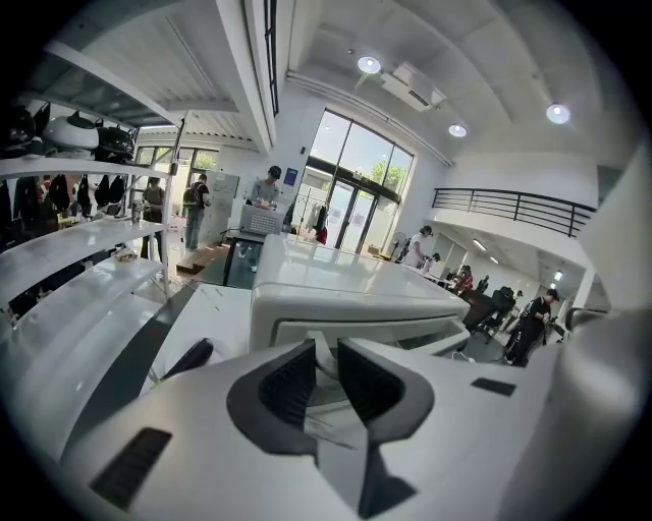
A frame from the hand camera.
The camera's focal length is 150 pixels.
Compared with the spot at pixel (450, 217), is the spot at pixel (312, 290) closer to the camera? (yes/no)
yes
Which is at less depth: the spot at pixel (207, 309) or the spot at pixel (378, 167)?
Closer: the spot at pixel (207, 309)
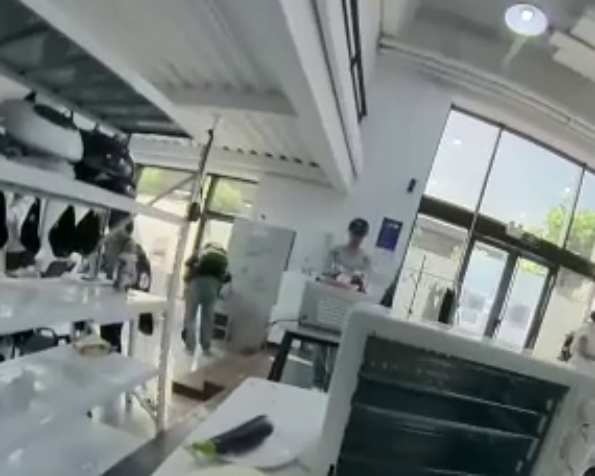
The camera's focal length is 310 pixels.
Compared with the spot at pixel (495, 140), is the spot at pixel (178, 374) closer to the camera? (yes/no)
yes
